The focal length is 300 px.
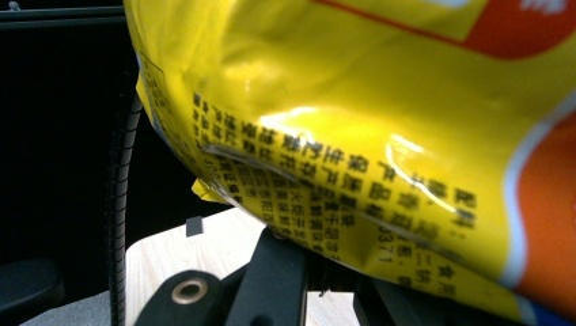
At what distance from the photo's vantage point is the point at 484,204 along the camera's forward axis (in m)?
0.044

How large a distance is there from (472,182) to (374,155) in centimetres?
1.5

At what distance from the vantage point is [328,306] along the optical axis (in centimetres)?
25.5

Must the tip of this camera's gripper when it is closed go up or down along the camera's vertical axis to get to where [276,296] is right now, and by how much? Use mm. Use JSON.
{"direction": "down", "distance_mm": 19}

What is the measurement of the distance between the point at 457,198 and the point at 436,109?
0.048ft

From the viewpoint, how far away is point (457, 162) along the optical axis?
0.152 feet

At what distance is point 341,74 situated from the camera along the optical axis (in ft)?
0.165

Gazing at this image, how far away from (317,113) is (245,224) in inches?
14.27

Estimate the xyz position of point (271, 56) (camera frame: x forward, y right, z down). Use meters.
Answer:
(0.052, -0.003, -0.019)

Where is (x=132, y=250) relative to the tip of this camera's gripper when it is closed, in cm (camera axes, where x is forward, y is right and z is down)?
(25.8, -20.4, 10.4)

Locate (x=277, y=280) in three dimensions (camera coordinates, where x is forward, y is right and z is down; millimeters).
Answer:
(61, -2, 24)

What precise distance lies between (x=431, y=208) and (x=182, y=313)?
0.047m

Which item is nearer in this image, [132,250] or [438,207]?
[438,207]

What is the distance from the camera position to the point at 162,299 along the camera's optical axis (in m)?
0.058

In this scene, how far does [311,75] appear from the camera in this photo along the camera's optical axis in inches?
2.02

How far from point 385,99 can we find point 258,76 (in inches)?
0.87

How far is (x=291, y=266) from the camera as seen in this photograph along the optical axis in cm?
6.6

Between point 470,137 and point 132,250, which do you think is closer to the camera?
point 470,137

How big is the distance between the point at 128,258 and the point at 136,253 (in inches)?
0.42

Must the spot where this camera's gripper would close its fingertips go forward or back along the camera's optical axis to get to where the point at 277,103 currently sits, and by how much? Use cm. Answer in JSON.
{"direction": "back", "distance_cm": 6.0}

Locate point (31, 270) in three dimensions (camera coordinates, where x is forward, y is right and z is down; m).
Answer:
(0.273, -0.238, 0.101)

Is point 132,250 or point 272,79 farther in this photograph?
point 132,250

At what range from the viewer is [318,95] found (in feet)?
0.169

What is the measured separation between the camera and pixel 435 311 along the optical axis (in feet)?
0.177

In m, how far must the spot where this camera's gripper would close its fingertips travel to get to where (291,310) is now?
0.062
